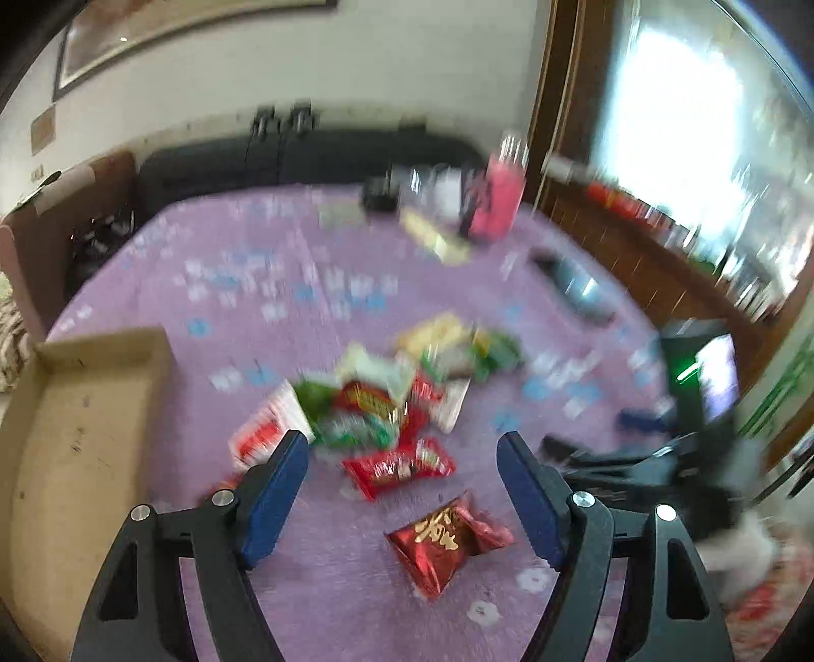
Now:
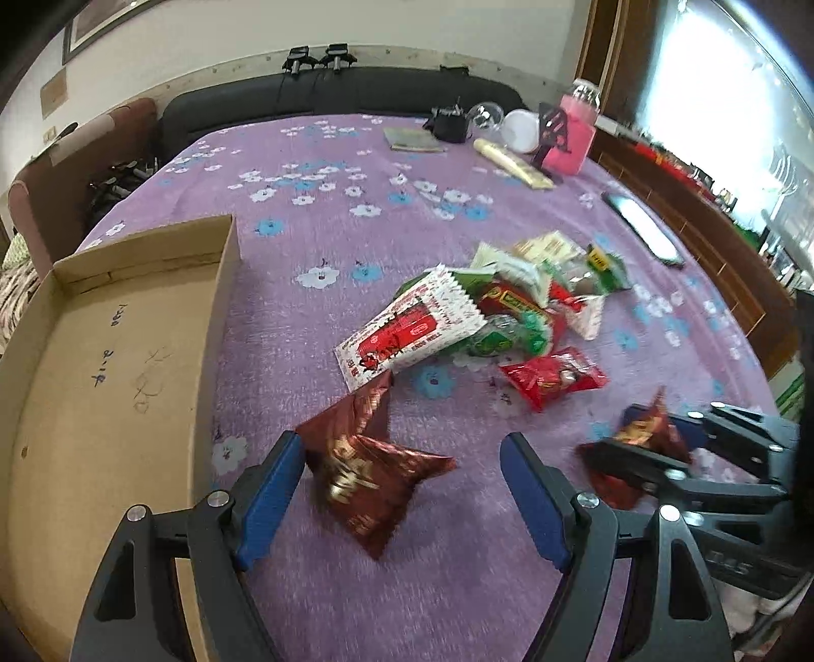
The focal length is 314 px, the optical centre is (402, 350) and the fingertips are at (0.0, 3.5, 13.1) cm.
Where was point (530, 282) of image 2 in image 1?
[386, 384]
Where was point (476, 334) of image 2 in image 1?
[325, 436]
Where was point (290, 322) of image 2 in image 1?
[202, 418]
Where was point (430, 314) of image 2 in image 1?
[277, 423]
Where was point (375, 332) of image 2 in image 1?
[245, 434]
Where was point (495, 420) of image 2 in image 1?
[342, 503]
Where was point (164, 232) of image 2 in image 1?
[115, 336]
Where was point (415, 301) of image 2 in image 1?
[269, 413]
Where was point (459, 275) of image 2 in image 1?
[313, 387]
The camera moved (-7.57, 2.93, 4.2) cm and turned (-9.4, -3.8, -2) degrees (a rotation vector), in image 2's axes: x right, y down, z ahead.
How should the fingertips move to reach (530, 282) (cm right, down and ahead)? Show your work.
In image 1: (386, 384)
Lens distortion: too large to triangulate
Estimated depth ≈ 17.8 cm
Right of the camera ≈ 7.9 cm
Down from the camera ≈ -4.2 cm
From the fingertips = (right, down, depth) − fingertips = (7.9, -4.2, 17.8) − (0.0, 3.5, 13.1) = (7.9, -7.7, 4.7) cm
If I closed now, would that point be between the fingertips? no
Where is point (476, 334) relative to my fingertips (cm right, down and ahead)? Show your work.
In image 1: (325, 436)
Lens distortion: small
Corrected for the turn = (325, 436) rotated by (9.4, 3.8, 2) degrees = (347, 380)
Shift in x = 347 − 476 = -129 px
Pixels from centre = 347 − 402 = -55 px
Depth = (focal length × move right − pixels from centre × move ahead) ÷ shift = (314 × (-7.57) − (-55) × 4.2) ÷ (-129) = (-2376.98 − (-231)) ÷ (-129) = -2145.98 ÷ (-129) = 16.6 cm
Right of the camera = (x − centre x) × depth ÷ focal length = (476 − 402) × 16.6 ÷ 314 = 3.9 cm
Down from the camera = (y − centre y) × depth ÷ focal length = (334 − 350) × 16.6 ÷ 314 = -0.8 cm
From the fingertips = (right, down, depth) − fingertips = (3.9, -0.8, 16.6) − (0.0, 3.5, 13.1) = (3.9, -4.3, 3.5) cm
If I closed now, would that point be between the fingertips? no
